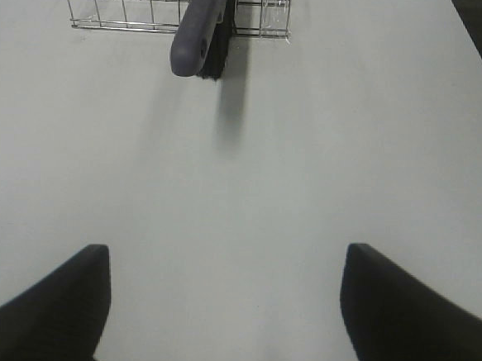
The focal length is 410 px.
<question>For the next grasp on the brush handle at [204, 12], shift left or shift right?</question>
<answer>Left</answer>
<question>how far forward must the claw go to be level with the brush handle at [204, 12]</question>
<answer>11.6 inches</answer>
